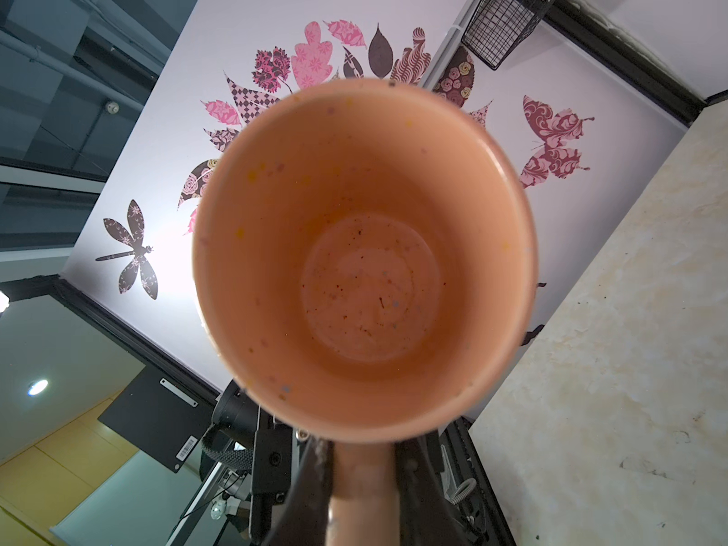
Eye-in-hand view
Which is closer to the camera if you compare the spot at pixel (153, 224) and the spot at pixel (602, 452)? Answer: spot at pixel (602, 452)
What is the depth value of the spot at pixel (690, 199) (cm)? Leave out the unit. Answer: 45.4
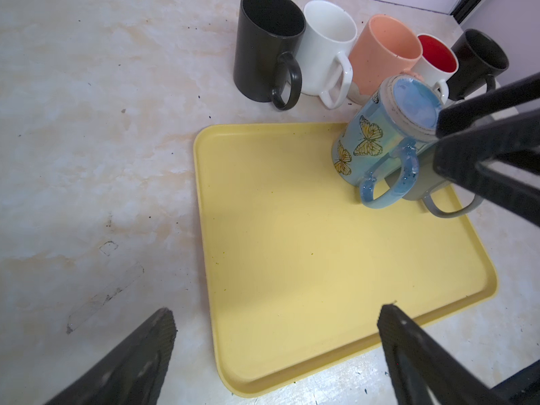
Which is closer to the camera if you compare the spot at pixel (345, 33) and the spot at pixel (31, 382)? Answer: spot at pixel (31, 382)
What is the depth value of the spot at pixel (481, 105) (cm)? Leave out the unit. Answer: 10.8
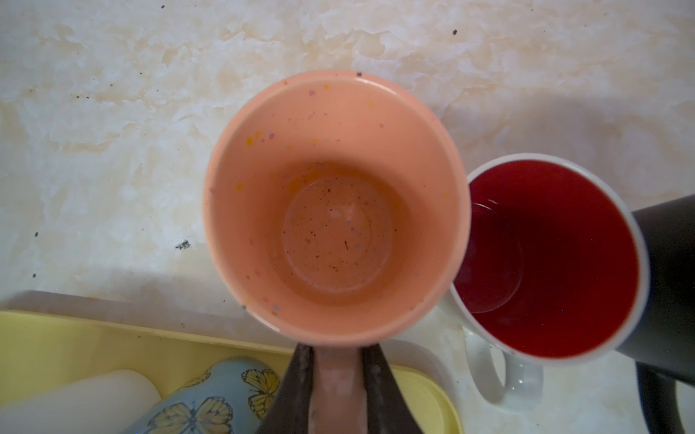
Which is closer to the camera if you compare the spot at pixel (163, 285) and the spot at pixel (533, 373)? Answer: spot at pixel (533, 373)
What is the depth value of the spot at pixel (625, 329) (cm)? Leave out the unit. Answer: 9.9
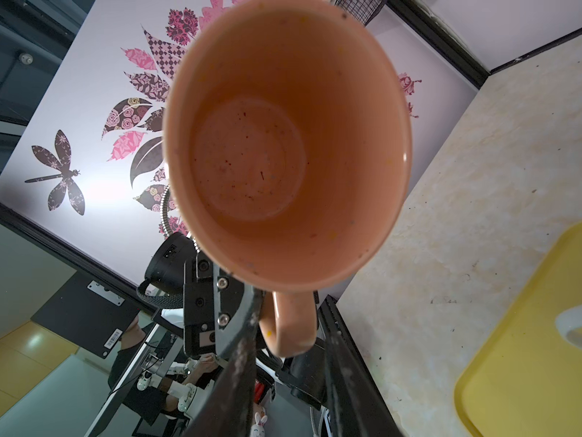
Which is closer to the camera if you compare the spot at pixel (408, 56) and the spot at pixel (187, 276)? Answer: spot at pixel (187, 276)
What is the depth value of the spot at pixel (160, 234) (cm)? Leave out the unit. Answer: 69.7
